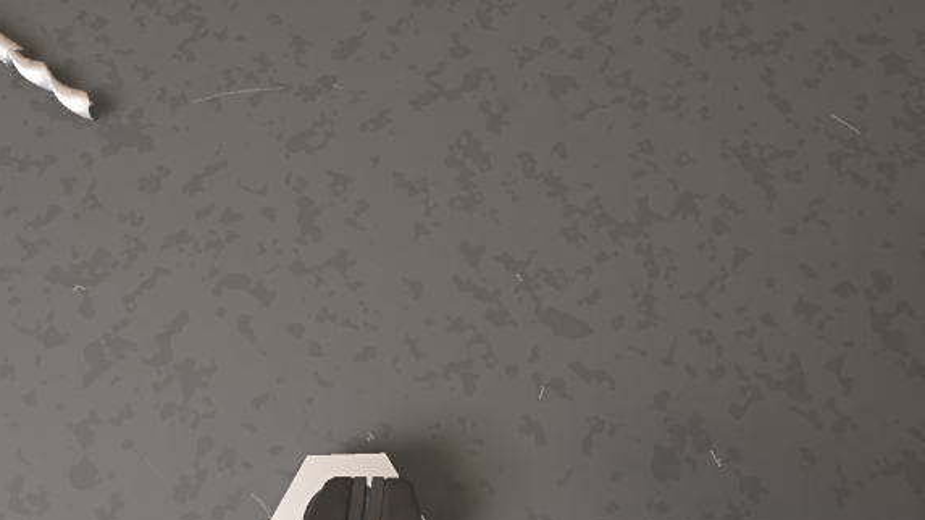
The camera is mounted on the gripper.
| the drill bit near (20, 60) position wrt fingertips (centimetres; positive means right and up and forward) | [-14, 7, 16] |
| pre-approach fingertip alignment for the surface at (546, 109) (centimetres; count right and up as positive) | [6, 5] |
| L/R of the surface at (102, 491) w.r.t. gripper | left |
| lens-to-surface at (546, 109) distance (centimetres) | 25 |
